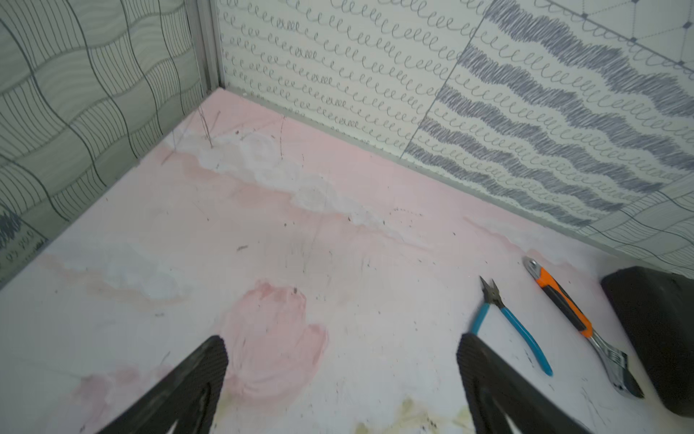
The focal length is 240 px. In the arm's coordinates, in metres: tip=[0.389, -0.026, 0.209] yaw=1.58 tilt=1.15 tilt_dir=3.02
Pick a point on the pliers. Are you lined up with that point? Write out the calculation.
Pliers: pixel (492, 299)
Spot straight below the gripper: (290, 388)
Offset right in the image ~ 0.273 m
Offset up in the image ~ 0.101 m
Image right, in the arm's axes = (cos(yaw), sin(yaw)) = (cos(1.58), sin(1.58)) = (-0.009, 1.000)
Image up, in the arm's axes = (-sin(yaw), cos(yaw)) = (-1.000, -0.009)
Move = offset right * image right + offset up * image up = 0.273 * (-0.009, 1.000) + 0.101 * (-1.000, -0.009) = (-0.103, 0.272) m
Goal = tip + move = (0.389, -0.026) + (-0.103, 0.272) = (0.286, 0.246) m
Length of the move = sqrt((-0.103)**2 + 0.272**2) = 0.291 m
Lined up (within 0.02 m)? 0.291 >= 0.02, so no
